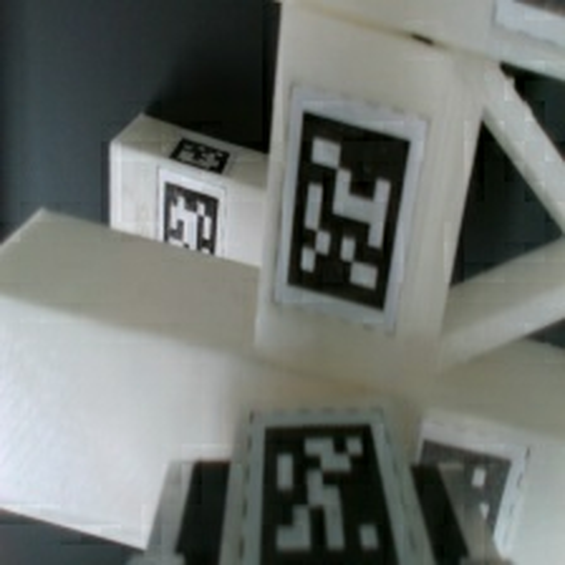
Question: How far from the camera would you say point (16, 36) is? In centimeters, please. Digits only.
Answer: 16.8

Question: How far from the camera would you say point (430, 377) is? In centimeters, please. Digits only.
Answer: 9.0

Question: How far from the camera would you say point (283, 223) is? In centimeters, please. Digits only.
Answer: 7.7

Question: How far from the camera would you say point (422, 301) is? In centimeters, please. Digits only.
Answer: 8.8

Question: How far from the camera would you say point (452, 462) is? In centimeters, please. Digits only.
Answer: 8.8

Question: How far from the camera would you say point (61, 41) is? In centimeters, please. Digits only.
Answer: 16.8

